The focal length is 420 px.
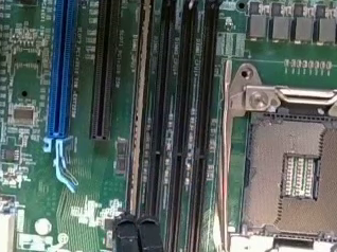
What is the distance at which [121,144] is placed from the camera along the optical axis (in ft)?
0.674

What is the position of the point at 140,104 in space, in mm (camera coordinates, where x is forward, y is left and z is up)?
(203, 14, 11)

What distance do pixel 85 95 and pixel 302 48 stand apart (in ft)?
0.351

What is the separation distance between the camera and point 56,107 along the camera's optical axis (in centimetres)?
19.5

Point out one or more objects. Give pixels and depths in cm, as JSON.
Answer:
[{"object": "motherboard", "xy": [31, 90], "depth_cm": 20.2}, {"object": "empty processor socket", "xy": [300, 163], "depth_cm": 21.0}, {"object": "ram", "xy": [138, 99], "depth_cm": 20.3}]

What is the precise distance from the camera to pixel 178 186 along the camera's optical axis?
8.08 inches

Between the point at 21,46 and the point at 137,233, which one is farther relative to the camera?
the point at 21,46

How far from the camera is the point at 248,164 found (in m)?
0.208

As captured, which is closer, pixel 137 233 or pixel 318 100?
pixel 137 233

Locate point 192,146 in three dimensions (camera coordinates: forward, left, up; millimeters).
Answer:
(206, -11, -10)

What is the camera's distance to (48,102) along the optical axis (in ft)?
0.661

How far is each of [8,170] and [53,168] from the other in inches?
0.91

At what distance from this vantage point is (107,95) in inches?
7.77

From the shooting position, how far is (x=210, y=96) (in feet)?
0.665

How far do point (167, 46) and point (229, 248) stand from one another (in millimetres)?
101

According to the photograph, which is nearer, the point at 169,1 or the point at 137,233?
the point at 137,233

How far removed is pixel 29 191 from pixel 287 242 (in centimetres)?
12.8

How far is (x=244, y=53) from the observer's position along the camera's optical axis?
208mm
